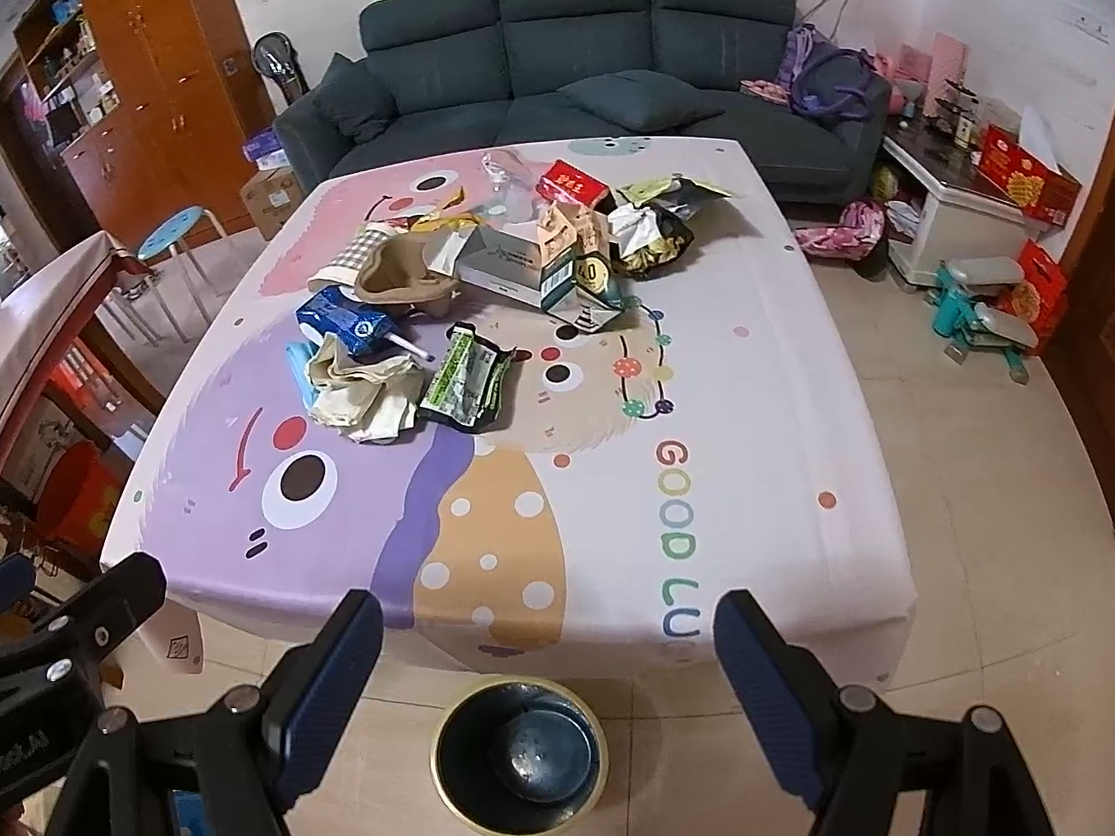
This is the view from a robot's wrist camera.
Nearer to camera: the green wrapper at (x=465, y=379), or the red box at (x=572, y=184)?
green wrapper
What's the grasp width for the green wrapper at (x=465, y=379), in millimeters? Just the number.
46
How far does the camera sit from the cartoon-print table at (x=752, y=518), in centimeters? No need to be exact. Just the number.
28
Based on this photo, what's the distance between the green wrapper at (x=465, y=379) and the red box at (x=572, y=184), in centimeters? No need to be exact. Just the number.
25
